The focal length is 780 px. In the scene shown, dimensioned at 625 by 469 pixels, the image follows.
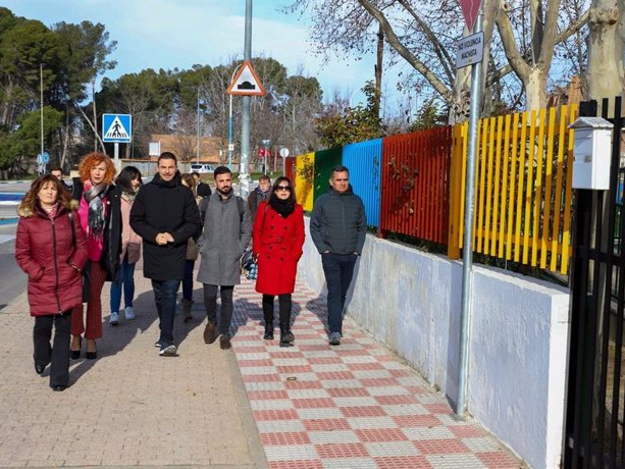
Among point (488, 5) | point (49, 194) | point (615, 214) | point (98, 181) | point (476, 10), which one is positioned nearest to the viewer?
point (615, 214)

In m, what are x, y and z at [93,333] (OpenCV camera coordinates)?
(-2.05, 0.93, 7.23)

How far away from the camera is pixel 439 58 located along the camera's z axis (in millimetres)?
19958

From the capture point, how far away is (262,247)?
7.89 metres

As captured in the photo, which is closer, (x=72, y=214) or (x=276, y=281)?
(x=72, y=214)

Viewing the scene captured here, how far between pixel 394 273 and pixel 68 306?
122 inches

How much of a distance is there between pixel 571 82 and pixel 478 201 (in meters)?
19.9

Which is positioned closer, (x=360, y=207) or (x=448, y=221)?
(x=448, y=221)

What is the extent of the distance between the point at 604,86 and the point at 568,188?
2312 millimetres

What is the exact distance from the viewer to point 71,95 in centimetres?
7466

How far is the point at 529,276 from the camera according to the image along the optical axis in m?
5.16

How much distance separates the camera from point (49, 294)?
606 cm

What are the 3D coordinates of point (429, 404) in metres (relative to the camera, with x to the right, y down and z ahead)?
(0.90, 1.30, 5.97)

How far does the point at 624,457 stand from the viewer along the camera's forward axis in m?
3.67

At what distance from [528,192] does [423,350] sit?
2.23m

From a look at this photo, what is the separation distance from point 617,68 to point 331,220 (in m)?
3.00

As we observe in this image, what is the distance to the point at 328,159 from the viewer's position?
11536 millimetres

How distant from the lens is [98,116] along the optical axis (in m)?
75.7

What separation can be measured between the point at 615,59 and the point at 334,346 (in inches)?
149

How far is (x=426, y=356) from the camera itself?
659 cm

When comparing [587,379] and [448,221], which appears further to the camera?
[448,221]

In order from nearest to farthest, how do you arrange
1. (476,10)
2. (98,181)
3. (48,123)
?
(476,10) < (98,181) < (48,123)

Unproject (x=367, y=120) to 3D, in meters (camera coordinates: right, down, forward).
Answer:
(0.89, -1.83, 12.51)
